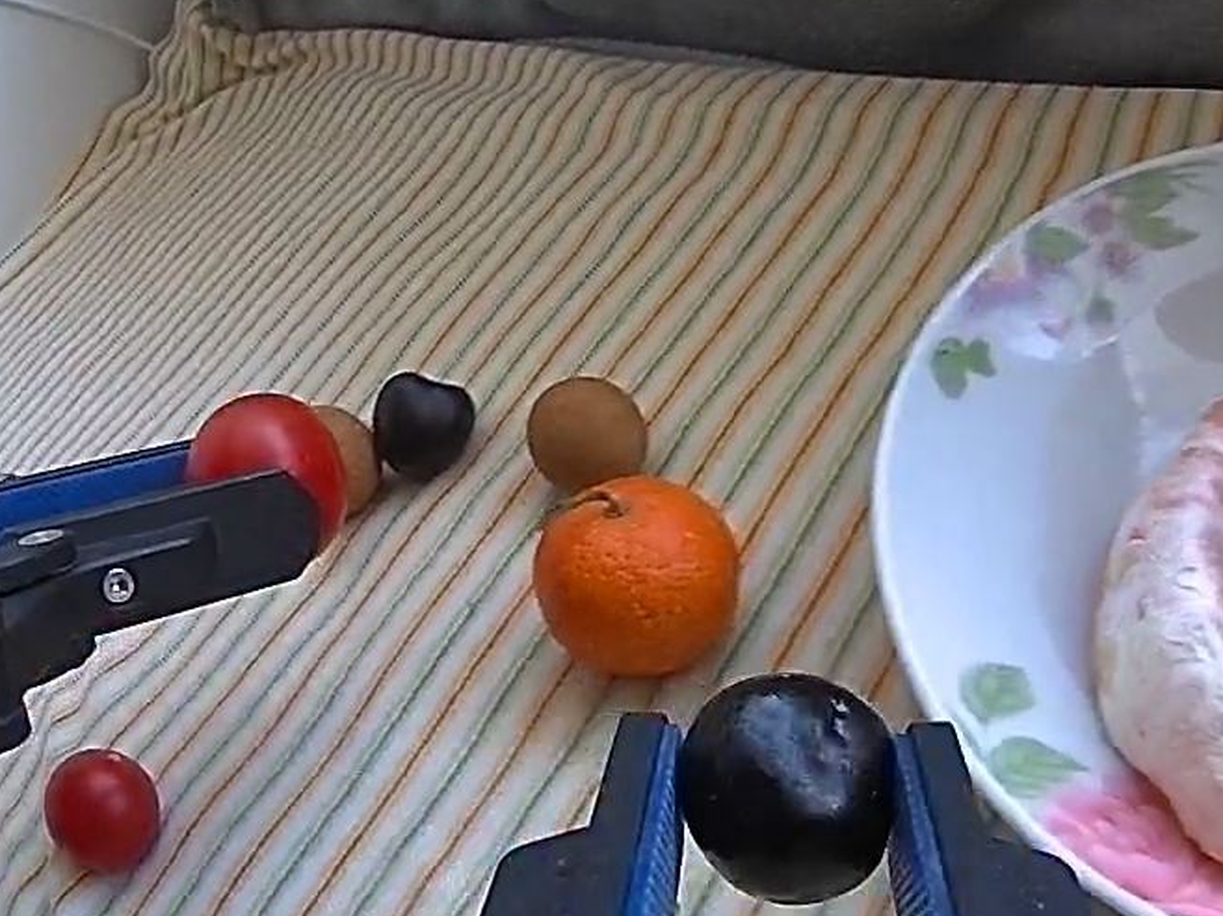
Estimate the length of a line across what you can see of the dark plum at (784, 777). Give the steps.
Physical size ≈ 2.4 cm
Endpoints: (784, 673), (784, 903)
Size in the image = 903 - 673 = 230 px
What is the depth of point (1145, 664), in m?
0.149
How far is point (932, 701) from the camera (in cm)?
15.7
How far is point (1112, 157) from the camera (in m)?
0.269
